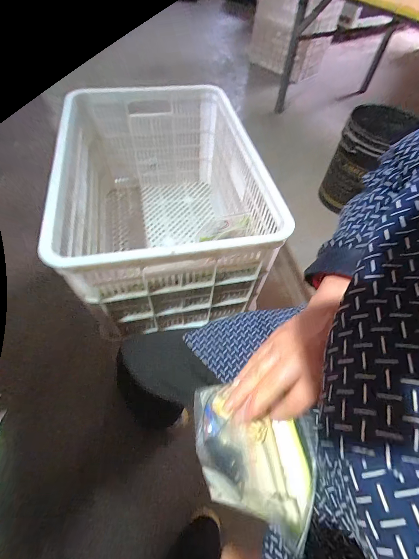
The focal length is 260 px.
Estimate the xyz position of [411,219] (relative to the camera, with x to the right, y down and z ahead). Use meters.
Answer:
(0.132, -0.039, 0.173)

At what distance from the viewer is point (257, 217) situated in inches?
23.40

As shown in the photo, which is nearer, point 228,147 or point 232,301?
point 232,301

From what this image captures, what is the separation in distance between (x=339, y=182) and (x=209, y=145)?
0.692 metres

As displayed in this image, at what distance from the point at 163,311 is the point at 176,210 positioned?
437 mm

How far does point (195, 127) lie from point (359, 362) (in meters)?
0.863

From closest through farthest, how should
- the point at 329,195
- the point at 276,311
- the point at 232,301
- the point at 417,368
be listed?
the point at 417,368 < the point at 276,311 < the point at 232,301 < the point at 329,195

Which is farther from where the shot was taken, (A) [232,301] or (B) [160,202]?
(B) [160,202]

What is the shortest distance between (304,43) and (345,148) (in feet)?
3.858

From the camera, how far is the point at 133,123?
2.573ft

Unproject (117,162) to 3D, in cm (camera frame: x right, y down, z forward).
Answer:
(-30.1, -38.3, 86.6)

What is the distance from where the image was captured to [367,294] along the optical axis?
0.159m

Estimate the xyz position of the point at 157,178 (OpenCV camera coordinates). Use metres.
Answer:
(-0.184, -0.360, 0.939)

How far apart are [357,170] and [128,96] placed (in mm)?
1000

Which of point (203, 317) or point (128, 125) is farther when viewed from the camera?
point (128, 125)

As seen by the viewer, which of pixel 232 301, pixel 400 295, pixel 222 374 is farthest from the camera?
pixel 232 301

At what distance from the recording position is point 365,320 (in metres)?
0.153

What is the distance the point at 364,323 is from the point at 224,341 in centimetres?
30.0

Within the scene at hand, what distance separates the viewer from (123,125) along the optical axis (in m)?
0.786

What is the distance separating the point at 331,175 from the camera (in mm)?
1197

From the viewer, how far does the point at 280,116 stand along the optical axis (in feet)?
7.054

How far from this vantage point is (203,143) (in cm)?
86.9

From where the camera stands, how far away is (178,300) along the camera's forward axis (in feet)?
1.879
